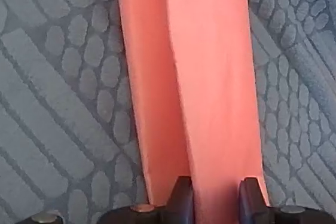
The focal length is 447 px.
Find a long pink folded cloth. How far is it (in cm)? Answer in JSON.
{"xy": [185, 43], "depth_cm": 14.5}
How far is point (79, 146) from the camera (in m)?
0.129
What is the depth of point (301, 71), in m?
0.210
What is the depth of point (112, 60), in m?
0.146
